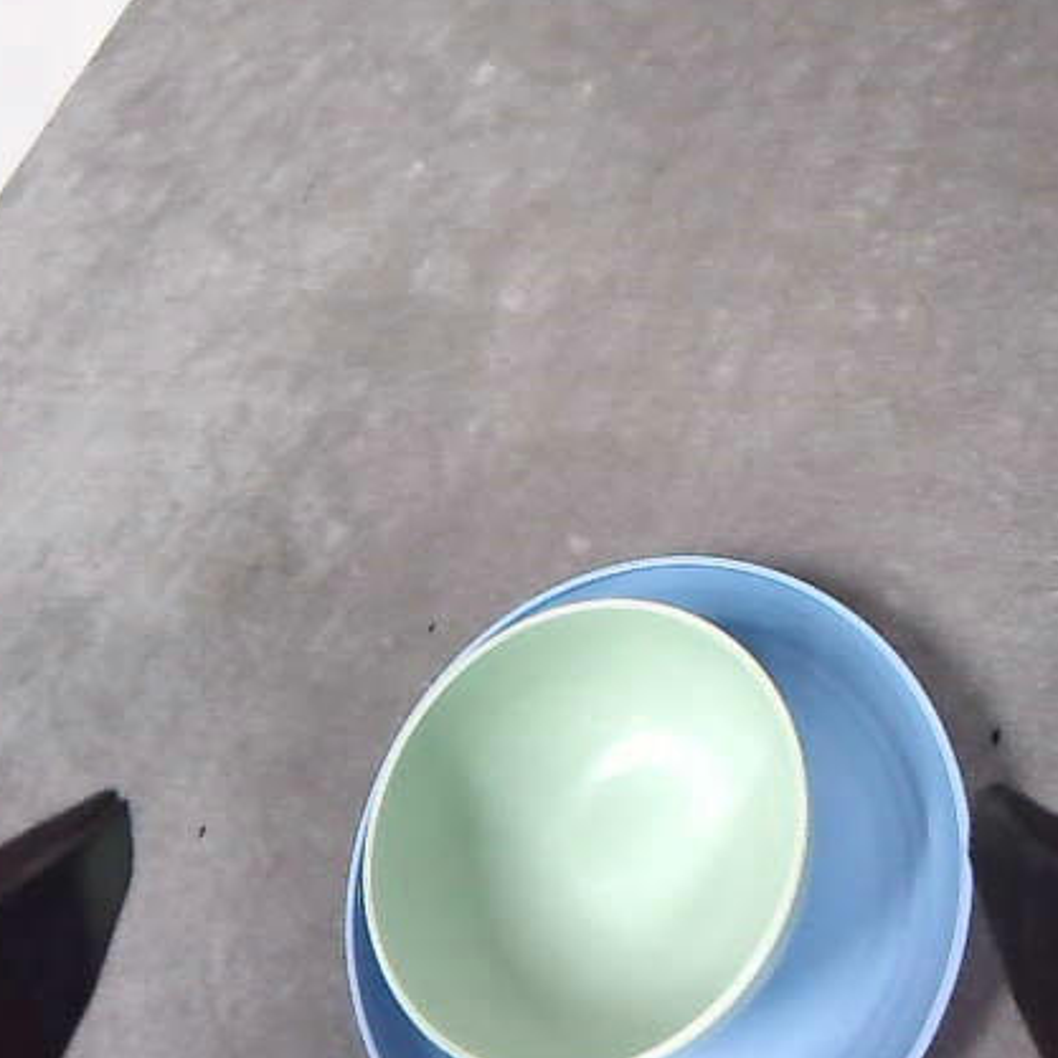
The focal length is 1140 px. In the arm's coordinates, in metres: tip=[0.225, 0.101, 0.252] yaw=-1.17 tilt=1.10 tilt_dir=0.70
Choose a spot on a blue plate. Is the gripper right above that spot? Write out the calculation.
Blue plate: pixel (820, 1049)
Where the gripper would land: below the picture
Gap right in the picture ≈ -0.040 m
Gap up in the picture ≈ 0.030 m
Picture right, in the arm's axes = (cos(yaw), sin(yaw)) = (cos(-1.17), sin(-1.17)) = (0.390, -0.921)
Picture up, in the arm's axes = (-sin(yaw), cos(yaw)) = (0.921, 0.390)
Move = gap right × picture right + gap up × picture up = -0.040 × (0.390, -0.921) + 0.030 × (0.921, 0.390) = (0.012, 0.049) m
New position = tip + move = (0.225, 0.101) + (0.012, 0.049) = (0.237, 0.150) m
Length of the move = √(0.012² + 0.049²) = 0.050 m
Lined up (within 0.02 m)? 0.050 ≥ 0.02, so no
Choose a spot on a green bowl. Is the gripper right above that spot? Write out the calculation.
Green bowl: pixel (589, 818)
Where the gripper would land: below the picture
Gap right in the picture ≈ -0.105 m
Gap up in the picture ≈ 0.106 m
Picture right, in the arm's axes = (cos(yaw), sin(yaw)) = (cos(-1.17), sin(-1.17)) = (0.390, -0.921)
Picture up, in the arm's axes = (-sin(yaw), cos(yaw)) = (0.921, 0.390)
Move = gap right × picture right + gap up × picture up = -0.105 × (0.390, -0.921) + 0.106 × (0.921, 0.390) = (0.057, 0.138) m
New position = tip + move = (0.225, 0.101) + (0.057, 0.138) = (0.282, 0.239) m
Length of the move = √(0.057² + 0.138²) = 0.149 m
Lined up (within 0.02 m)? 0.149 ≥ 0.02, so no
